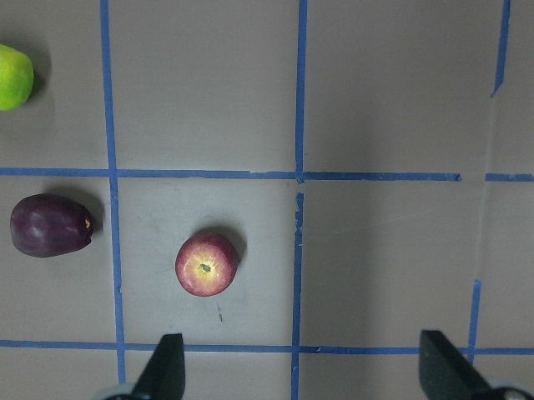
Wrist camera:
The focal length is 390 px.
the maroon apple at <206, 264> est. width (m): 0.072
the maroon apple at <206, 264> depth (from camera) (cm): 45.3
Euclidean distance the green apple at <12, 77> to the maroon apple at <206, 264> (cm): 29.8
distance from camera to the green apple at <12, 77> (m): 0.423
